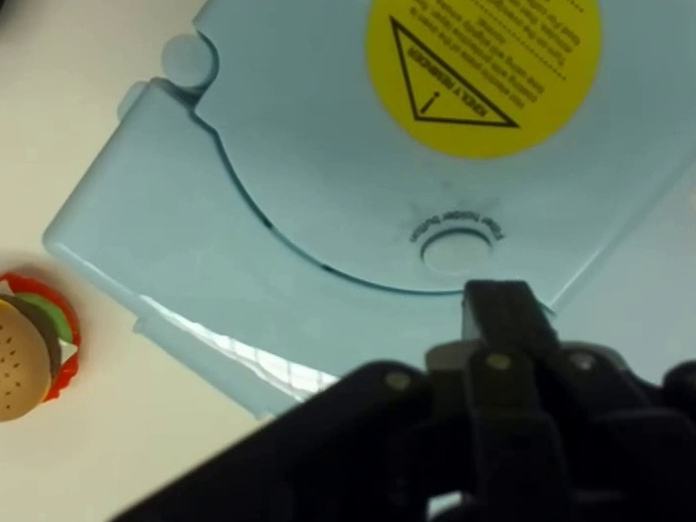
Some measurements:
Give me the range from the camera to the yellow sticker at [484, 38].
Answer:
20.4 cm
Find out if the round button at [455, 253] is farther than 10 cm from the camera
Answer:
yes
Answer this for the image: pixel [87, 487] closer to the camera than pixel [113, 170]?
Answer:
no
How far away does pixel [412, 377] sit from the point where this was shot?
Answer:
12.2 cm
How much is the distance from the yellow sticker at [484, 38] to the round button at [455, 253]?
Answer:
6.2 cm
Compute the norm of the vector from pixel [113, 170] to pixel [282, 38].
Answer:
6.4 cm
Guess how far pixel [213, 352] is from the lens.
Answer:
22.8 cm
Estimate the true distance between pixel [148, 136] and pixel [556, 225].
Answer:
12.3 cm
